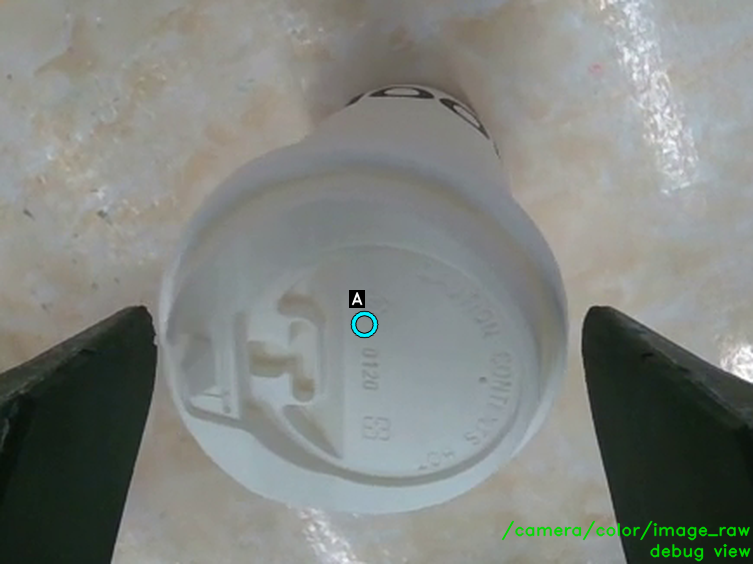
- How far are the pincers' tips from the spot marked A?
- 2 millimeters
